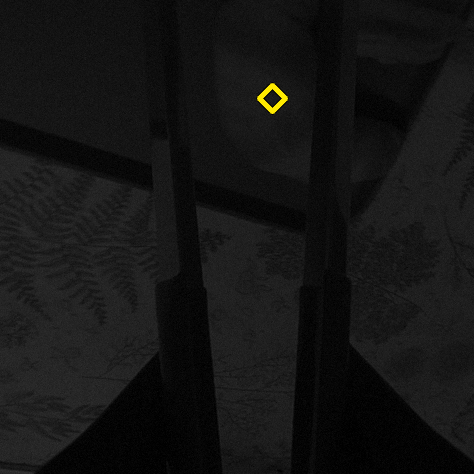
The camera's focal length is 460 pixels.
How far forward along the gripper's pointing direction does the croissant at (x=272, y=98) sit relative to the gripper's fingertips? Something like 117mm.
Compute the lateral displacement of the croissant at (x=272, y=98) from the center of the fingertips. Roughly 9mm to the right for the croissant at (x=272, y=98).
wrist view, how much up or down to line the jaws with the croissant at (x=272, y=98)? That's 27mm up, gripper frame.
